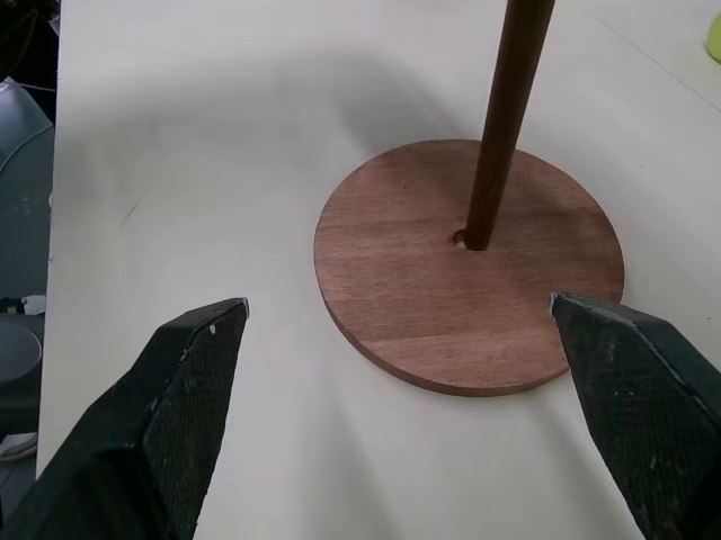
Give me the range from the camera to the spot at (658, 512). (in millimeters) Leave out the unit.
67

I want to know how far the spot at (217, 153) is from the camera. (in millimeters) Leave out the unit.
265

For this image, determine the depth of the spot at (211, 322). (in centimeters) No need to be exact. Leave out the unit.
8

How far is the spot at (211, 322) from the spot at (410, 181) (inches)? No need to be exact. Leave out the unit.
7

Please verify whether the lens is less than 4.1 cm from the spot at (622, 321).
no

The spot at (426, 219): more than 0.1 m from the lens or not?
yes

